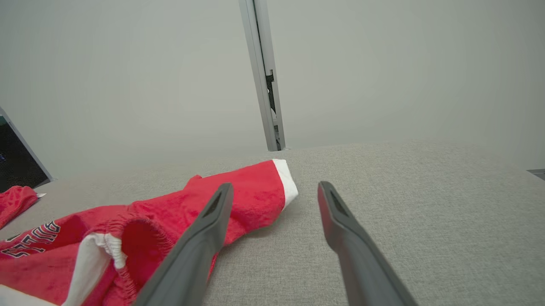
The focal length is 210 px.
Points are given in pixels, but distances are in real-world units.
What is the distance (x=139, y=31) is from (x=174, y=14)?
0.393 feet

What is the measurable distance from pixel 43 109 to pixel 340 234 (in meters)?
1.078

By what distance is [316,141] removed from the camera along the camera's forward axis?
0.730 meters

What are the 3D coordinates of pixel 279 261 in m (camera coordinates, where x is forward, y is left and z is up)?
(0.205, -0.007, -0.107)

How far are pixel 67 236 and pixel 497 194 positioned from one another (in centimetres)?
49.1

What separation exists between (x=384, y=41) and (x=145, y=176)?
0.690m

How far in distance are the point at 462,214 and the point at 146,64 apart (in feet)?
2.644

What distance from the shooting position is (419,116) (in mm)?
657

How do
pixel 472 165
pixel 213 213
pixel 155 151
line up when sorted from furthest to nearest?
pixel 155 151 > pixel 472 165 > pixel 213 213

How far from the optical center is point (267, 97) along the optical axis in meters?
0.681

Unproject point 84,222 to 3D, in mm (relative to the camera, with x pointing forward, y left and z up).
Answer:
(210, 191, -72)

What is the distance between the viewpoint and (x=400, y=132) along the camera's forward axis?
686 mm

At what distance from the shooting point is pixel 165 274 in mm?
60

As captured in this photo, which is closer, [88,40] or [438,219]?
[438,219]

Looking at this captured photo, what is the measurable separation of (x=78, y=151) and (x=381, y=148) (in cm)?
103.7

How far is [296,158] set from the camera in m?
0.401

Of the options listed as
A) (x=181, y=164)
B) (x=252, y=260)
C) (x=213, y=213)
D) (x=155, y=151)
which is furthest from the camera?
(x=155, y=151)

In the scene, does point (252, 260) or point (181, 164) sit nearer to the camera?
point (252, 260)

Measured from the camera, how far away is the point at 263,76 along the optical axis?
65.3cm

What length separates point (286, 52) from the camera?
0.615m

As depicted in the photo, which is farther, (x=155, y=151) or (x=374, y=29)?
(x=155, y=151)

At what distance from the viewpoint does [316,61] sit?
2.031 ft

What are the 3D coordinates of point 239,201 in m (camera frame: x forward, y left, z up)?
(0.223, 0.034, -0.053)
